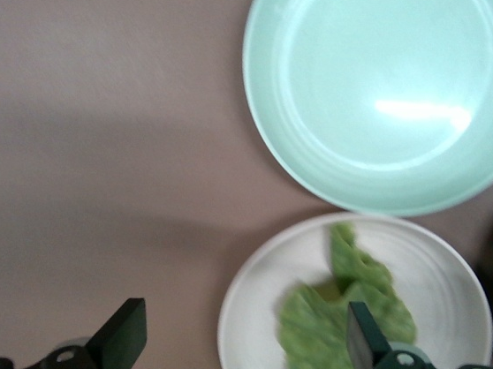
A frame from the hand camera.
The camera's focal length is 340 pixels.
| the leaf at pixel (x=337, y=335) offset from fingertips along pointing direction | 94 millimetres |
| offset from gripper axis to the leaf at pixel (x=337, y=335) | right: 63 millimetres, down: 60 millimetres |
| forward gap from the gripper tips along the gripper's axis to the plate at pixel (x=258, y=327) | 96 millimetres |
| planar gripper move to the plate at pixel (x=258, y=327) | right: 2 millimetres, down: 54 millimetres |
